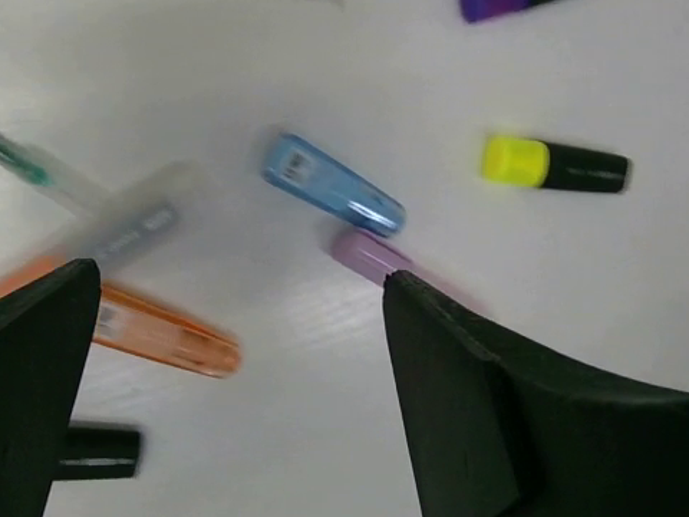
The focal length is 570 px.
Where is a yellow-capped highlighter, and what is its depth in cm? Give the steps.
Pixel: (527, 162)
Endpoints: (553, 188), (558, 144)
Size in the image = √((558 - 553)² + (188 - 144)²) = 44 px
Physical size ≈ 2.5 cm
Depth = focal length × physical size / size in the image = 570 × 2.5 / 44 = 32.4 cm
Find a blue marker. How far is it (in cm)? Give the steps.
Pixel: (300, 170)
Endpoints: (324, 209), (347, 168)
Size in the image = √((347 - 324)² + (209 - 168)²) = 47 px
Physical size ≈ 2.4 cm
Depth = focal length × physical size / size in the image = 570 × 2.4 / 47 = 29.1 cm
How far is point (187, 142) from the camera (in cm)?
27.0
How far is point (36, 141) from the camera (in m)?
0.249
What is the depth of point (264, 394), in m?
0.307
